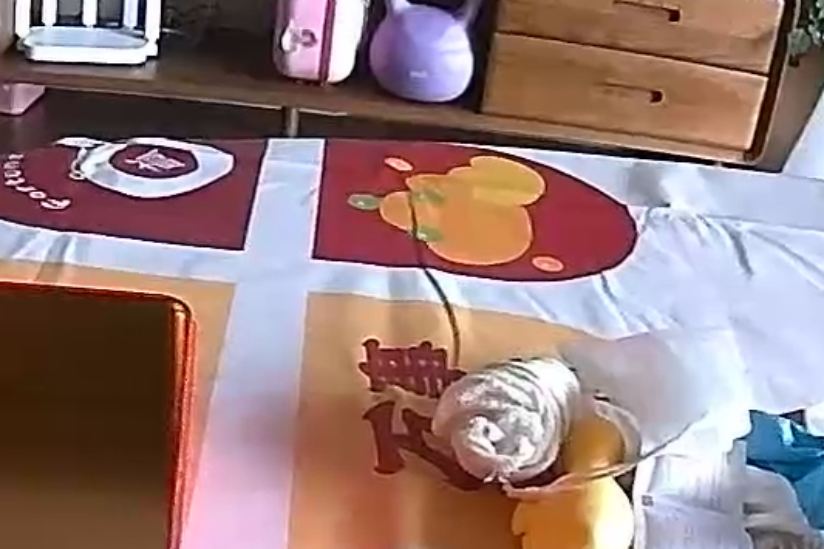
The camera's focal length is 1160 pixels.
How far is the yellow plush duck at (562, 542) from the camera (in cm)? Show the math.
True size ≈ 4.4 cm
Edges: (518, 542), (633, 542)
Size in the image = 633 - 518 = 115 px
Depth = focal length · true size / size in the image = 1160 · 4.4 / 115 = 44.4 cm
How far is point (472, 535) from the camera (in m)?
0.457
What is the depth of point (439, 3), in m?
1.918
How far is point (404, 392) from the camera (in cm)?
54.3
